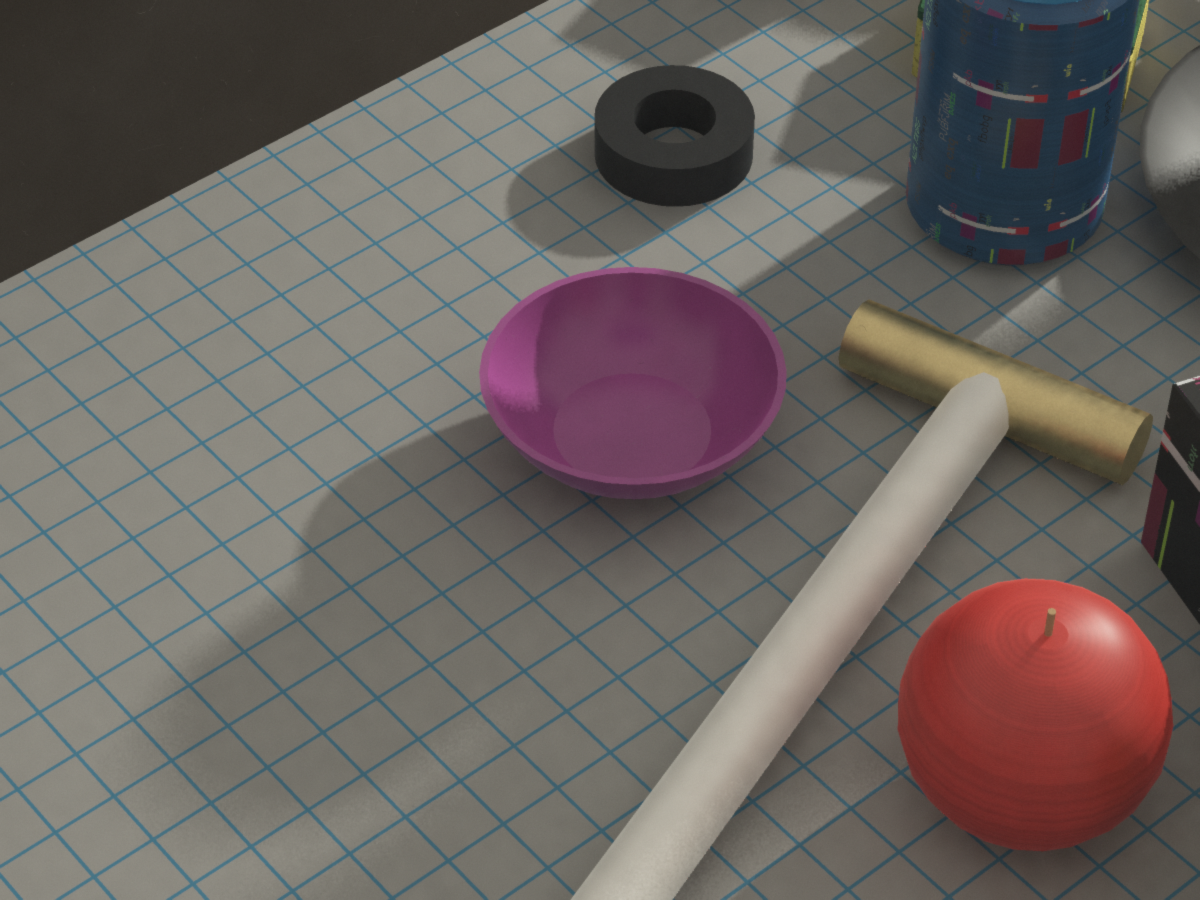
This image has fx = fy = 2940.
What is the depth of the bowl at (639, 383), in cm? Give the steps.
Real span ≈ 10.5 cm
Edges: (480, 383), (785, 383)
Span in pixels = 785 - 480 = 305 px
Depth = focal length · real span / span in pixels = 2940 · 10.5 / 305 = 101.2 cm
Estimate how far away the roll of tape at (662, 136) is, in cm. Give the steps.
Real span ≈ 6.1 cm
Edges: (594, 136), (753, 136)
Span in pixels = 753 - 594 = 159 px
Depth = focal length · real span / span in pixels = 2940 · 6.1 / 159 = 112.8 cm
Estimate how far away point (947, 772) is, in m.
0.882
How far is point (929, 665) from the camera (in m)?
0.889
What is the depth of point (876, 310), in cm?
104.8
